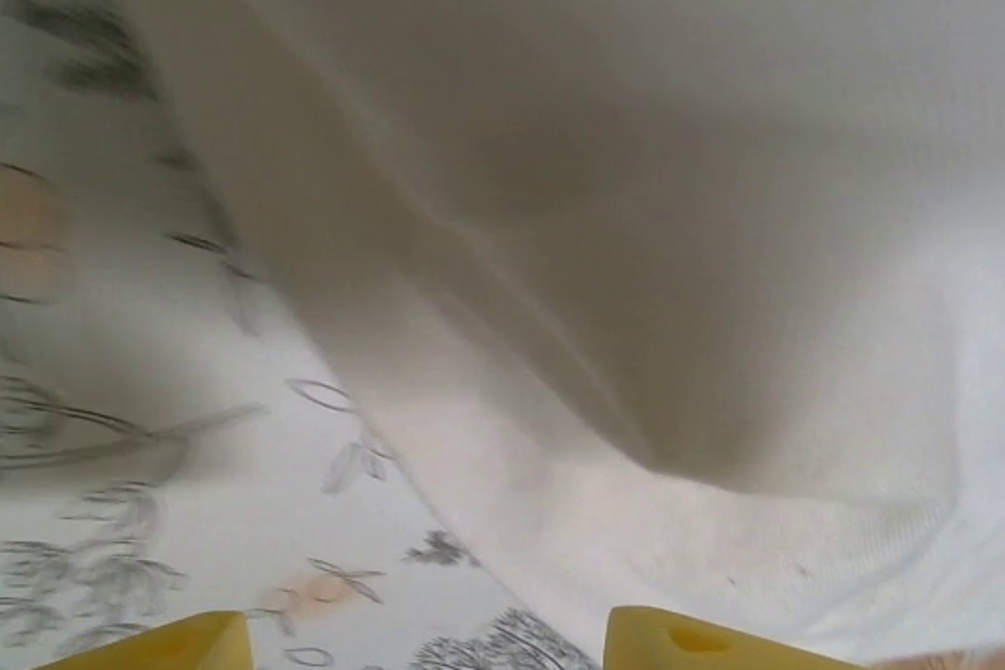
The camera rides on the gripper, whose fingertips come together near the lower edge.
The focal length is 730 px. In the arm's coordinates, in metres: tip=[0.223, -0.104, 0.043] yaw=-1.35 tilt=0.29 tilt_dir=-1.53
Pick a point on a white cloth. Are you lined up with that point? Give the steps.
White cloth: pixel (626, 211)
Going straight down, the gripper lands at: (373, 495)
Gap right in the image ~ 0.040 m
Gap up in the image ~ 0.044 m
Image right, in the arm's axes = (cos(yaw), sin(yaw)) = (cos(-1.35), sin(-1.35)) = (0.219, -0.976)
Image up, in the arm's axes = (-sin(yaw), cos(yaw)) = (0.976, 0.219)
Move = gap right * image right + gap up * image up = 0.040 * (0.219, -0.976) + 0.044 * (0.976, 0.219) = (0.052, -0.029) m
Goal = tip + move = (0.223, -0.104) + (0.052, -0.029) = (0.275, -0.133) m
Distance to move = sqrt(0.052**2 + (-0.029)**2) = 0.060 m
Lined up (within 0.02 m)? 0.060 >= 0.02, so no
